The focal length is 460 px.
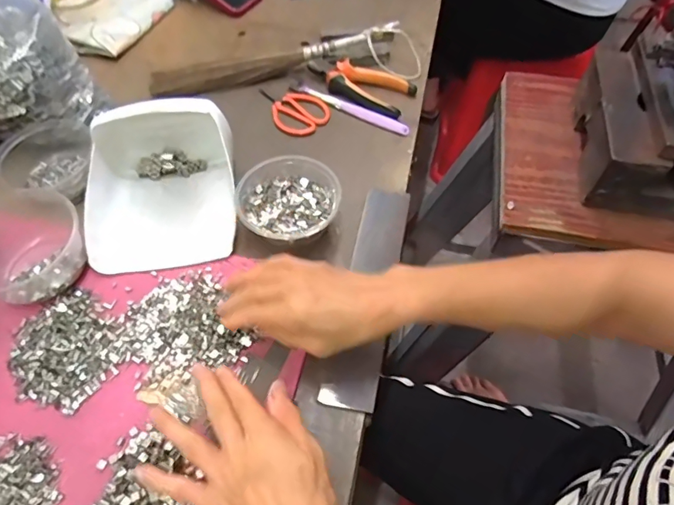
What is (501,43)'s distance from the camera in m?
1.082

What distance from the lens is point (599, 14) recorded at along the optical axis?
1.008 m

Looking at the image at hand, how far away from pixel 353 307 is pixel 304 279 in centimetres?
4.8

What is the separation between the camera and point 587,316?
36.9 centimetres

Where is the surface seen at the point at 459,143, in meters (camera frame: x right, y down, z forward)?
(0.371, -0.328, 1.381)

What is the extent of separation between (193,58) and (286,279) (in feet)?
1.508

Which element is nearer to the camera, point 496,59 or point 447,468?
point 447,468

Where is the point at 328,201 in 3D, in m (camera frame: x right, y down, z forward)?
(-0.009, -0.054, 0.484)

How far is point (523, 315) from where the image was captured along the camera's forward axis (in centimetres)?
37.6

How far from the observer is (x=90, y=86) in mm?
566

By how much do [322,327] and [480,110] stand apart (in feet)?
3.598

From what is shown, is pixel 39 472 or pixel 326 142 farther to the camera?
pixel 326 142

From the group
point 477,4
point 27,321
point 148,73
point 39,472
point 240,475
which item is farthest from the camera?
point 477,4

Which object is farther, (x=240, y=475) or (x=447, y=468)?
(x=447, y=468)

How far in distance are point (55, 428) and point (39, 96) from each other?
363mm

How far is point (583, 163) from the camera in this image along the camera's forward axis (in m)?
0.571

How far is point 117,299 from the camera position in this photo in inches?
17.66

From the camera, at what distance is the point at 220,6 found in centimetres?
73.5

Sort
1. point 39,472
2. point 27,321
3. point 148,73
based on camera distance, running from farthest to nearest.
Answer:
point 148,73 → point 27,321 → point 39,472

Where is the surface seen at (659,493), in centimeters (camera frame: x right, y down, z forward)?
(19.0, 14.2, 27.0)

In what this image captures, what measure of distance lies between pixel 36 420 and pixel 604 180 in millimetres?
621

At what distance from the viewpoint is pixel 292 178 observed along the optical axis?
0.502 metres

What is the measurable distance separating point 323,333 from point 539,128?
468 mm
